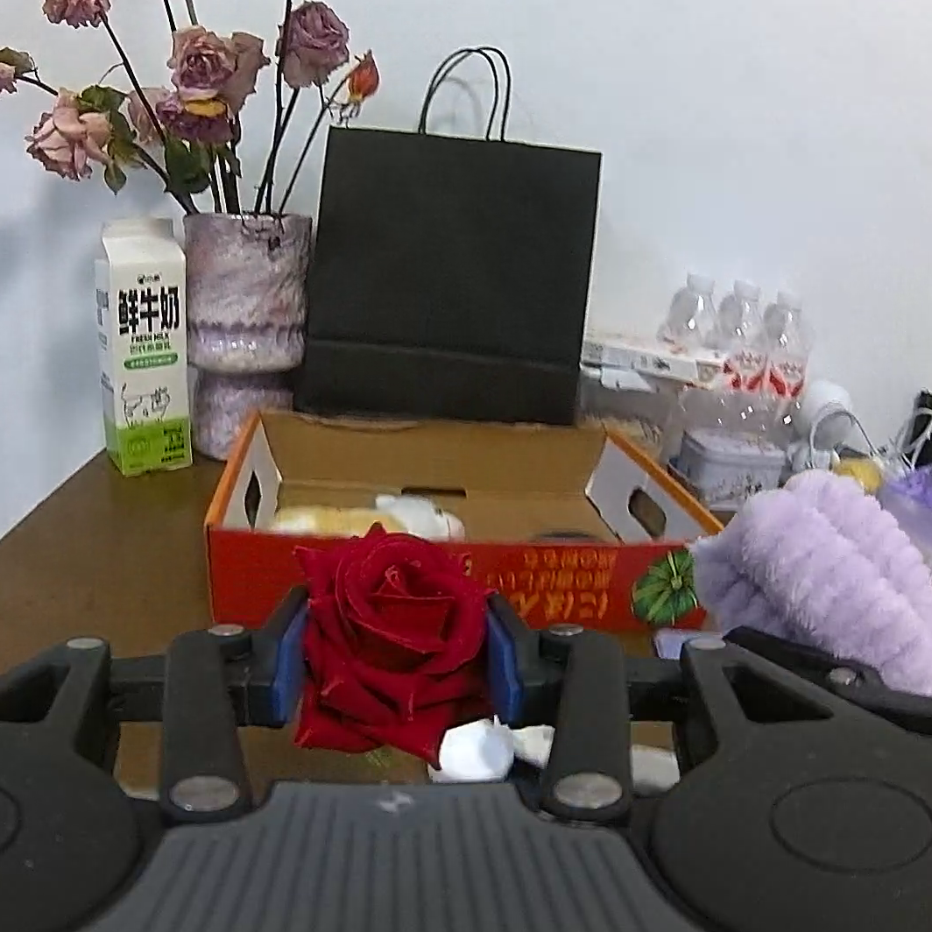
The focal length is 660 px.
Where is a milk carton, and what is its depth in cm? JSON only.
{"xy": [140, 271], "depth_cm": 52.1}
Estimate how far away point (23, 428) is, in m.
0.739
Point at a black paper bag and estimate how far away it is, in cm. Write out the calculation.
Position in the image: (452, 259)
Edges: (312, 265), (587, 296)
Span in pixels = √((587 − 312)² + (296 − 265)²) = 277 px
Real span ≈ 24.7 cm
Distance = focal length × real span / span in pixels = 660 × 24.7 / 277 = 58.9 cm
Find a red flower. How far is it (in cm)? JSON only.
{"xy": [393, 638], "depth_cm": 11.9}
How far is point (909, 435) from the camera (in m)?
0.685
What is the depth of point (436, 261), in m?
0.564
